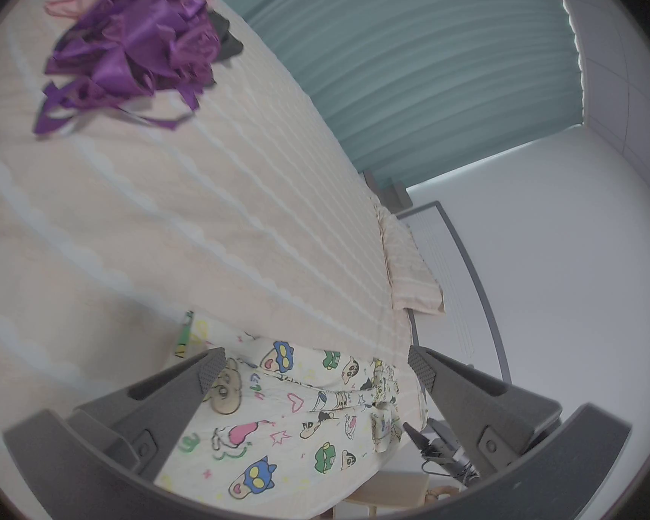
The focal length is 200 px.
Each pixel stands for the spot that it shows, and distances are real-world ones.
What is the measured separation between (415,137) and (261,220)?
1552 millimetres

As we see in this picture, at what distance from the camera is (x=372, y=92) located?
1.026m

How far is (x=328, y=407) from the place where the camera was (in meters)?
0.220

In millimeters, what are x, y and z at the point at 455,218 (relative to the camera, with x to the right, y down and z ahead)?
(940, -291, 1244)

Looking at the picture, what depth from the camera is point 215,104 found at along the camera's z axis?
241 mm

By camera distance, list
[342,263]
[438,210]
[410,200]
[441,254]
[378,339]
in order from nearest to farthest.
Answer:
1. [342,263]
2. [378,339]
3. [441,254]
4. [438,210]
5. [410,200]

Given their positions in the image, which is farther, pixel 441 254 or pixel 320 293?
pixel 441 254

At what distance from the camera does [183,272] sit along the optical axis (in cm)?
15.0

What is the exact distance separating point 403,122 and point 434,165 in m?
0.498

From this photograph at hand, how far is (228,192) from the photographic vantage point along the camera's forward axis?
0.226 m

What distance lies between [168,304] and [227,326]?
0.055 meters

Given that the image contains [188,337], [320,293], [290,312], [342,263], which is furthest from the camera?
[342,263]

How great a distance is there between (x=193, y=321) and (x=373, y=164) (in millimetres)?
1683

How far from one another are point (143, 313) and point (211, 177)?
0.571 ft

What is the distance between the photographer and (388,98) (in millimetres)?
1049

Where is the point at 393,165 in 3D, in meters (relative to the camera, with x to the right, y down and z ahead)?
(0.582, -0.791, 1.496)

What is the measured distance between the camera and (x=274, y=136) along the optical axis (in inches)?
15.02

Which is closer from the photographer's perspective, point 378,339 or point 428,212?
point 378,339

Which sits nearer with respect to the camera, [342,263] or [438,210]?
[342,263]

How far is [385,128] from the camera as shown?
4.040 feet

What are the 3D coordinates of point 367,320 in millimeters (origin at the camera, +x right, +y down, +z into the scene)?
(110, 158, 493)

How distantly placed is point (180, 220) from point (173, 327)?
0.332 ft

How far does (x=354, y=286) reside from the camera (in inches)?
19.08
